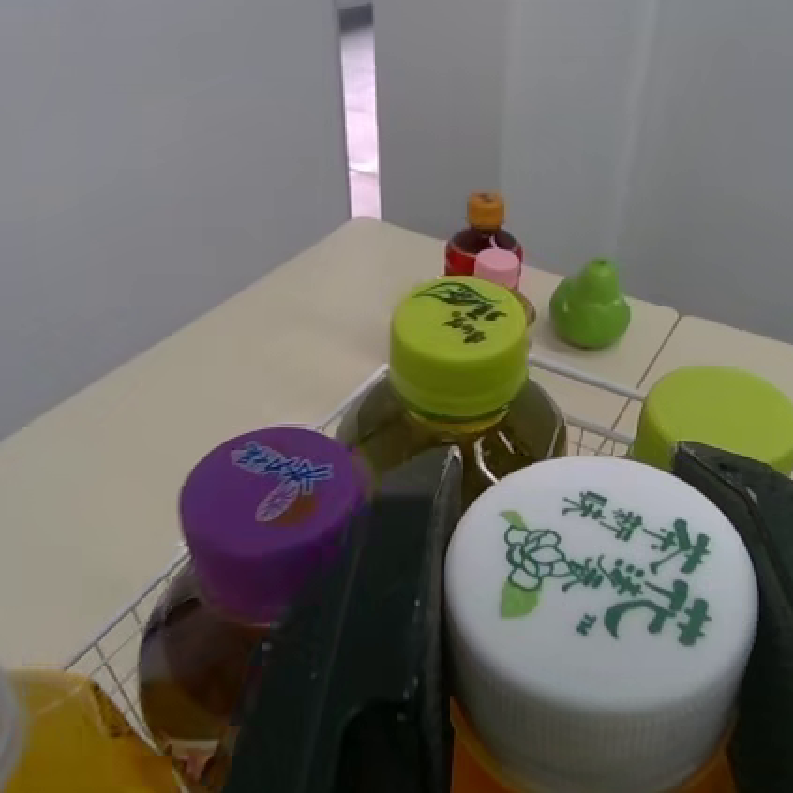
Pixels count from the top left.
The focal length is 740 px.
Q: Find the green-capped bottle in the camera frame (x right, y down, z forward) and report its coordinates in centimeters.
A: (-1.0, -0.2, 16.4)
